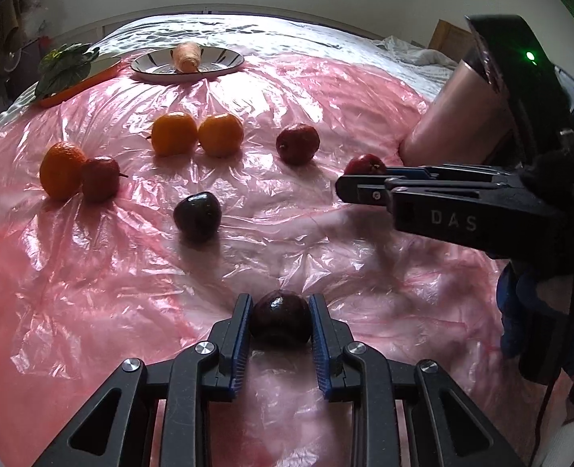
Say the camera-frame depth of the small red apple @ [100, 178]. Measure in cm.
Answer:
Measured from the camera, the small red apple @ [100, 178] is 13.2 centimeters away.
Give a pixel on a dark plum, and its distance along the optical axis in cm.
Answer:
[280, 322], 10.2 centimeters
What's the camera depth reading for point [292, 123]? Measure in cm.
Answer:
From the lens, point [292, 123] is about 22.5 centimeters away.
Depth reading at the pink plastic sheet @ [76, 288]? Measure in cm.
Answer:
The depth of the pink plastic sheet @ [76, 288] is 9.5 centimeters.
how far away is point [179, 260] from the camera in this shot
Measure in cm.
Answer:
The distance from the camera to point [179, 260] comes out to 12.3 centimeters.
